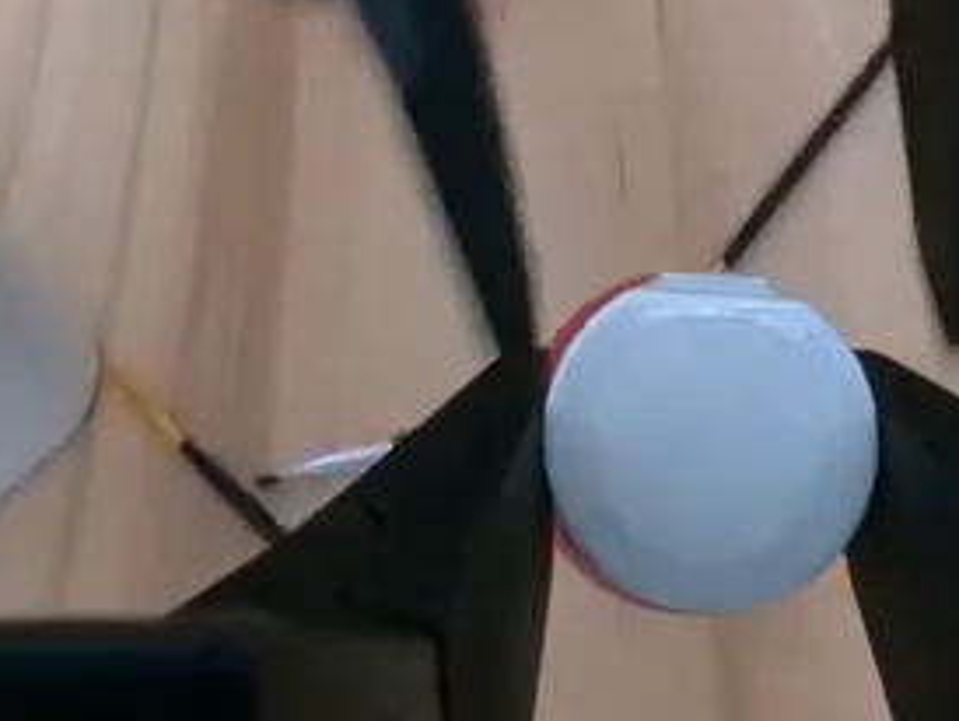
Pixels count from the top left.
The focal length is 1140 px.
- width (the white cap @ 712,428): 3 centimetres
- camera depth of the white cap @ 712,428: 9 centimetres
